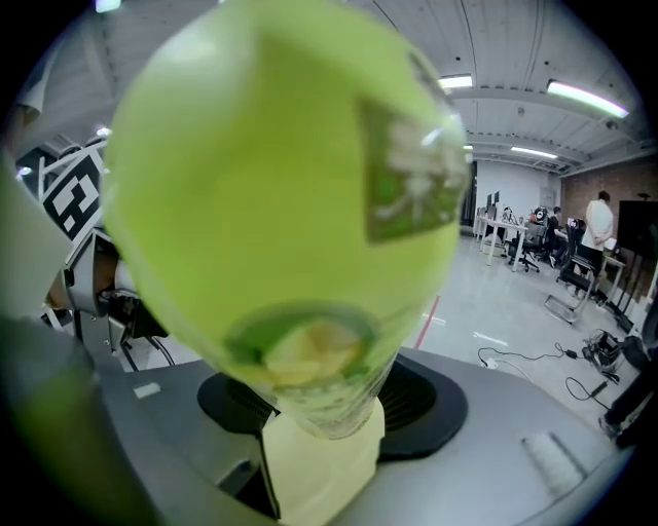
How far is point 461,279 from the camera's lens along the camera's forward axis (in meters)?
1.625

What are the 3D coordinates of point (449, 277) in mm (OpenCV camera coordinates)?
(1550, 128, 1713)

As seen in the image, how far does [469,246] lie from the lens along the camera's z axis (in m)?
2.995

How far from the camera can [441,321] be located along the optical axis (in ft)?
3.504

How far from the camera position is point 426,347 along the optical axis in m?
0.871

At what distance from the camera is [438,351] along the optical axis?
0.817m

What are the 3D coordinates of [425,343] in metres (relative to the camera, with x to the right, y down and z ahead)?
(0.653, 0.519, 0.904)

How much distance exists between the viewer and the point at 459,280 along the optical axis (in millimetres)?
1618

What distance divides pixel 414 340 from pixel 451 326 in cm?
37.5

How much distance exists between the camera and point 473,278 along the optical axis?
160.9 centimetres

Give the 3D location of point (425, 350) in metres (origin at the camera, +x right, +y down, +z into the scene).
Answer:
(0.622, 0.541, 0.849)

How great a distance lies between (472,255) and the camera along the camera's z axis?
95.37 inches

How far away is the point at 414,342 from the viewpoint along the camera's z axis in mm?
930
